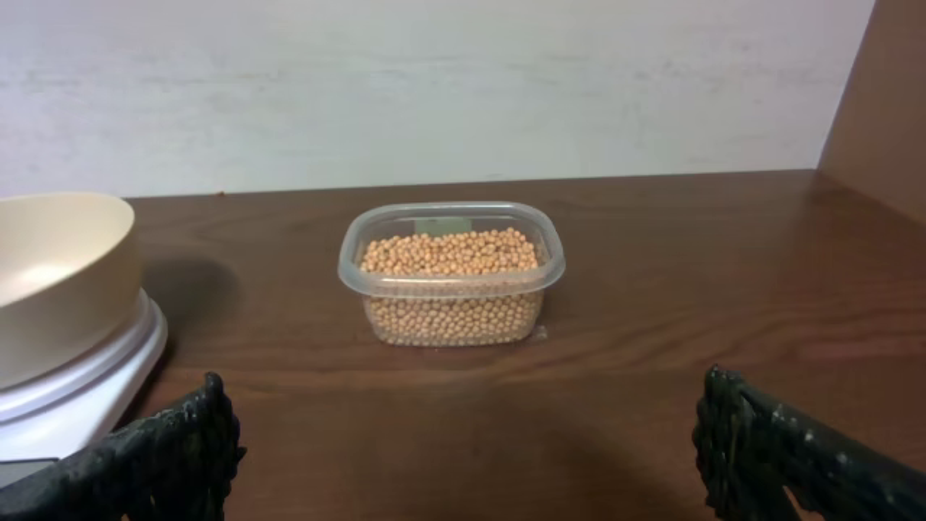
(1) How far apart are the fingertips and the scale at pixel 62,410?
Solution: Approx. 11.9 inches.
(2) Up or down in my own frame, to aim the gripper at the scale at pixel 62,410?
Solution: Down.
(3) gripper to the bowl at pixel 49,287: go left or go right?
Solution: Left.
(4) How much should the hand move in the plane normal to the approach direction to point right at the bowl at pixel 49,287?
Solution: 8.5 inches left, then 1.8 inches down.
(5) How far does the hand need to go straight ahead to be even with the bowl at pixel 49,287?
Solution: Approx. 5.6 inches.
